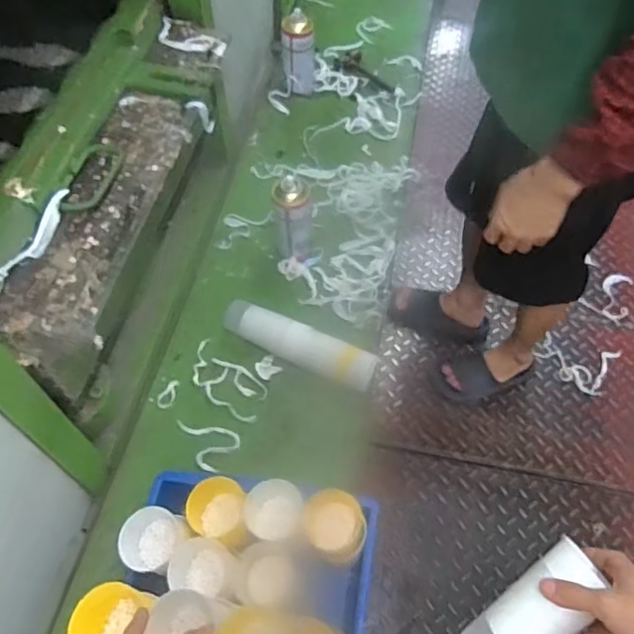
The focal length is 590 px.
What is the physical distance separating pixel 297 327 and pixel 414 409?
19.16 inches

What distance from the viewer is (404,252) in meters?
1.520

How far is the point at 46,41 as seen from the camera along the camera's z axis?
0.791 m

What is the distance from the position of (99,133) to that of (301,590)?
57.9 cm

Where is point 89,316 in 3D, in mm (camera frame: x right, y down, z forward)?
(-224, -1, 602)

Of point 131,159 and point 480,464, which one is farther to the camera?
point 480,464

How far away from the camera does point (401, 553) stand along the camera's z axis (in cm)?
112.9

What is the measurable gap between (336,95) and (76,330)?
2.898 feet

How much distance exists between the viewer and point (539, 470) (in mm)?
1229

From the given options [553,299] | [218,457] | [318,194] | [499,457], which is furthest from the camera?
[499,457]

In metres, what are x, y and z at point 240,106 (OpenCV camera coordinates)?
(-0.160, -0.445, 1.258)

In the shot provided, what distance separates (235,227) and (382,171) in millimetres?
300

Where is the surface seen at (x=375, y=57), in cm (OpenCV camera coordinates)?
(13.5, -60.0, 135.2)

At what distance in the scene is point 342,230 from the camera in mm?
1071

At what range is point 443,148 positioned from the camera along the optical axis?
190.6 cm

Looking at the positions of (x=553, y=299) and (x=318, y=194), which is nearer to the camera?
(x=553, y=299)

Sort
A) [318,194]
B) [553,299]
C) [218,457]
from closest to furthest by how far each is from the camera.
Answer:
[218,457] → [553,299] → [318,194]

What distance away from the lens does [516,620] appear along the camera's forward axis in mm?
526

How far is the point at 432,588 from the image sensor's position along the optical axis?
1.105 meters

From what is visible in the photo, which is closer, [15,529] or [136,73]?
[15,529]

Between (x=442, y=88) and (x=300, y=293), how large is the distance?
4.154 ft

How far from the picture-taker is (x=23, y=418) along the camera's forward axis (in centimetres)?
60.5

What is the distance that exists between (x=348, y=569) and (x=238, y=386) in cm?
35.1
